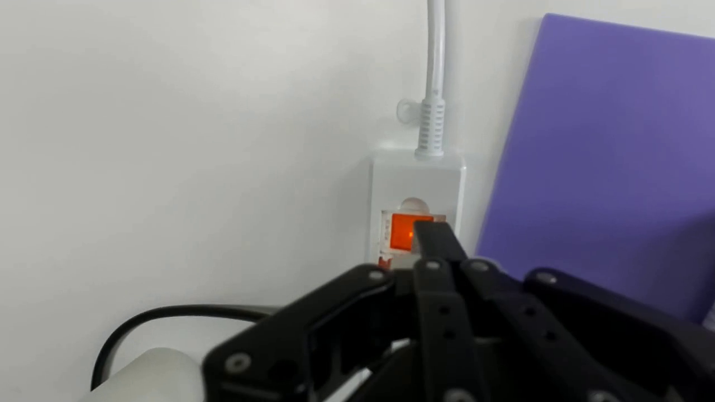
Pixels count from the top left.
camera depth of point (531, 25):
8 inches.
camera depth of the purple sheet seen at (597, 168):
9 inches.
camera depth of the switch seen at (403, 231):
8 inches.
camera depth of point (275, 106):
10 inches.
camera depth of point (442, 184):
8 inches.
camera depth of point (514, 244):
10 inches.
